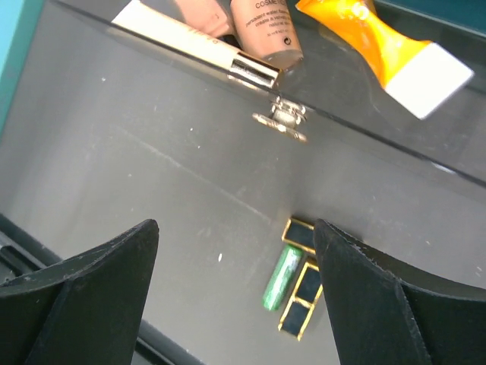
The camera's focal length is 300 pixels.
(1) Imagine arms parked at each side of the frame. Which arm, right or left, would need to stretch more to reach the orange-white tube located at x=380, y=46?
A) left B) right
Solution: A)
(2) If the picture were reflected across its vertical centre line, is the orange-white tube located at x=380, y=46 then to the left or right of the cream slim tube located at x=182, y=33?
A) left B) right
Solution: A)
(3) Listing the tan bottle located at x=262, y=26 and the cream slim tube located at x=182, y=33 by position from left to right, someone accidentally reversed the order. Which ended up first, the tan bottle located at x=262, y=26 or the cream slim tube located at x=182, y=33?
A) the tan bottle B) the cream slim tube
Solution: A)
